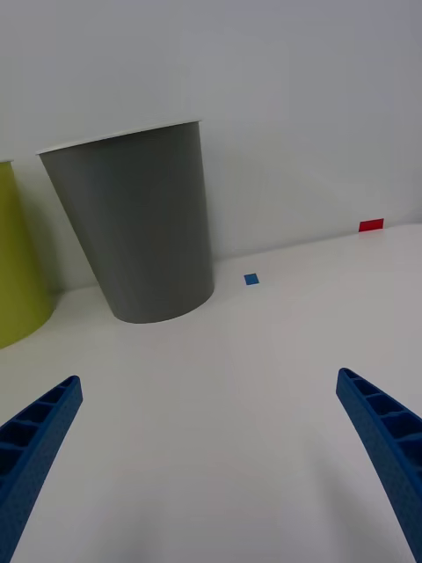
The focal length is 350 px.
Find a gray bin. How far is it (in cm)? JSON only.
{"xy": [145, 229], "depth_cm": 39.3}
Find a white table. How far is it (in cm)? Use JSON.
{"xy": [264, 369], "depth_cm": 32.9}
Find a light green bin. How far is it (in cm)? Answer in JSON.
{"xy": [18, 264], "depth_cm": 46.1}
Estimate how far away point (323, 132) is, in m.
0.543
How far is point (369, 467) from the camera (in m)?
0.222
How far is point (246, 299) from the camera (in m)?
0.467
